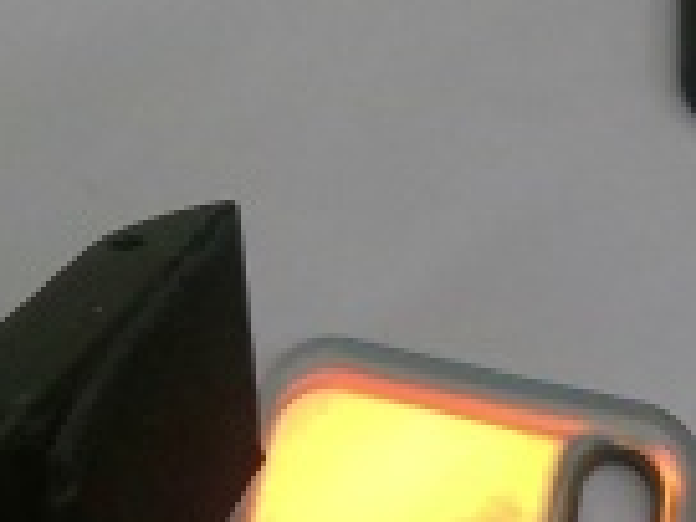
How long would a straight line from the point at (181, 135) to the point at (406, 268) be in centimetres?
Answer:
5.0 cm
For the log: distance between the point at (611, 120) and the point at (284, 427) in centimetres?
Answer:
9.5 cm
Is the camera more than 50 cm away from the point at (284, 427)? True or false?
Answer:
false
